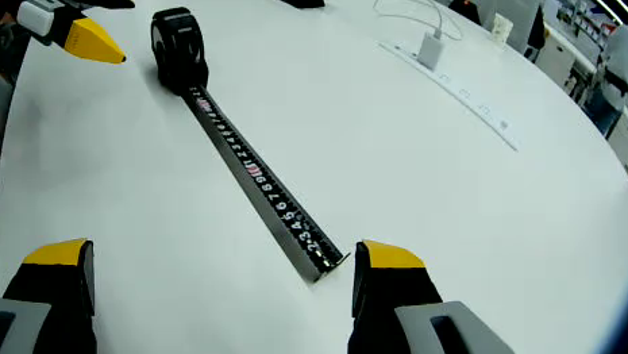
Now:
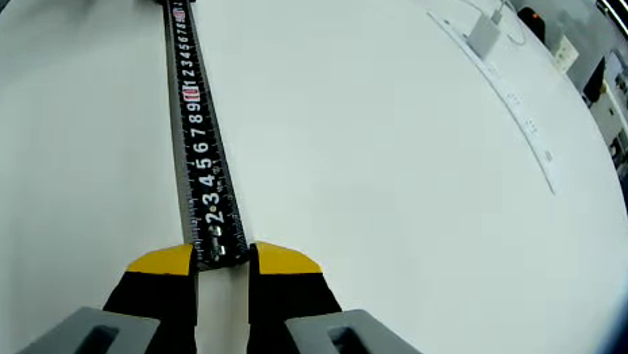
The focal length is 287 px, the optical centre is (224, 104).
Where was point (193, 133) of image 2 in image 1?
[271, 197]
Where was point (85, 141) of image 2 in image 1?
[182, 228]
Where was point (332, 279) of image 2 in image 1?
hidden
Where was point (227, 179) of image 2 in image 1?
[309, 219]
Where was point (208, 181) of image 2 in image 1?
[297, 226]
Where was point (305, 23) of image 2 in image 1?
[298, 86]
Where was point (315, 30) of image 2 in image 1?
[307, 90]
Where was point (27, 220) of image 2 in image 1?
[163, 308]
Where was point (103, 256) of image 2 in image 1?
[244, 305]
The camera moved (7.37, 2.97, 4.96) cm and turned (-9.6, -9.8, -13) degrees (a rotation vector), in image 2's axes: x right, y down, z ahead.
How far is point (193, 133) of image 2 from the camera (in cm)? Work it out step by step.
In image 1: (271, 197)
Lens distortion: small
With the camera's turn undone = (271, 197) rotated by (9.6, 9.8, 13) degrees = (303, 162)
Disparity in x = 303 - 193 = 110 px
Pixels from centre = 303 - 224 = 79 px
Depth = (focal length * move right - pixels from centre * move ahead) / disparity = (287 * 7.37 - 79 * 4.96) / 110 = (2115.19 - 391.84) / 110 = 1723.35 / 110 = 15.7 cm
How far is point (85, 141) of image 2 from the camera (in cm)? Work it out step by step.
In image 1: (182, 228)
Lens distortion: too large to triangulate
Depth ≈ 16.2 cm
